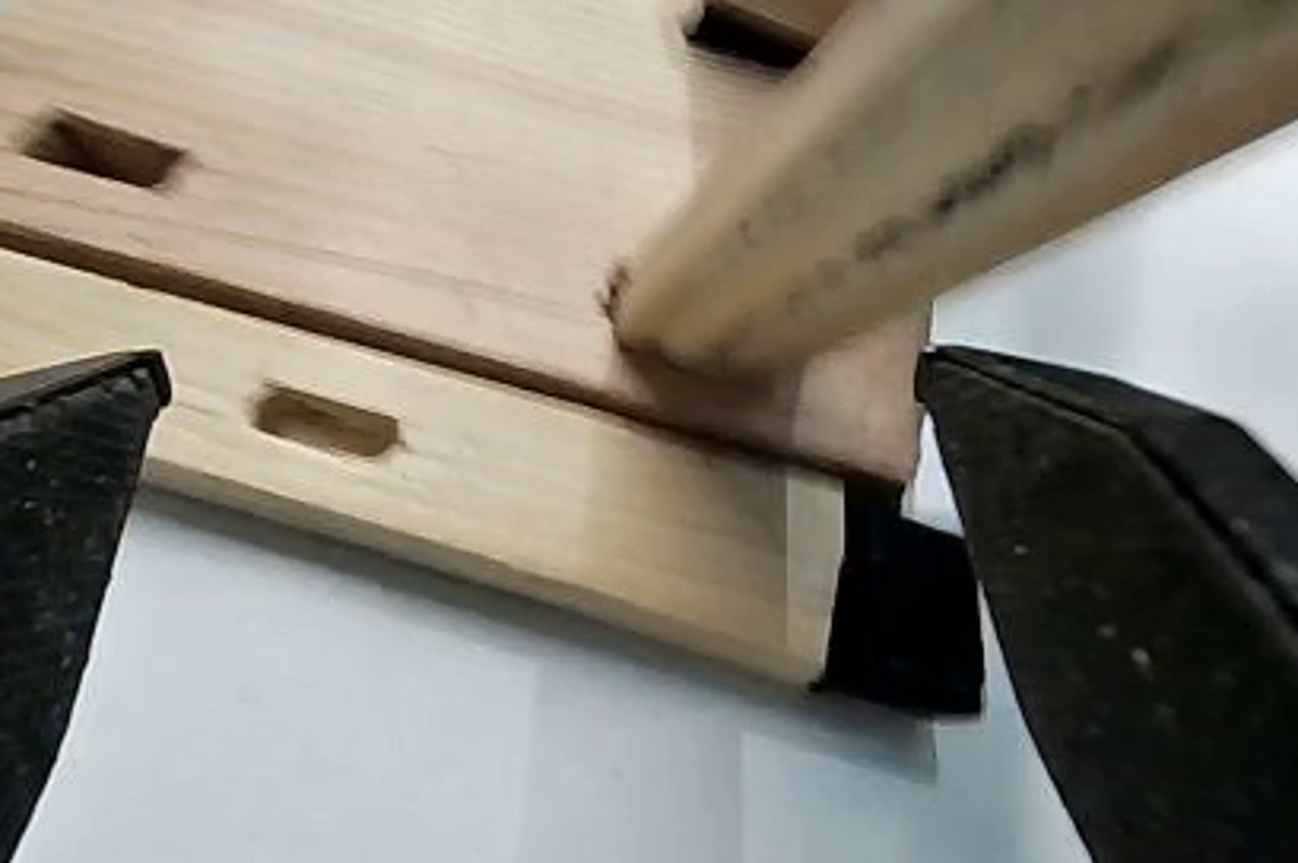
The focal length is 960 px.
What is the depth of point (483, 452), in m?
0.18
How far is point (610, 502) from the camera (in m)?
0.18
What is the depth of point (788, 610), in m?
0.17
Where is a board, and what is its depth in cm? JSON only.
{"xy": [718, 553], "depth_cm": 17.7}
